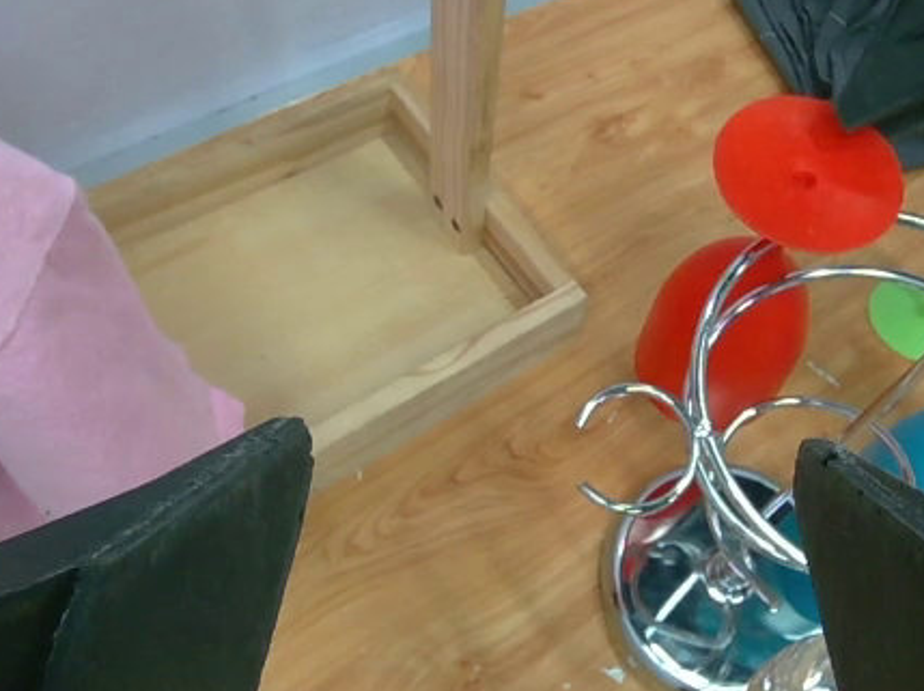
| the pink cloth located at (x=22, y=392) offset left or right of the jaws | left by 12.0cm |
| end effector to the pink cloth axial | 2.9cm |
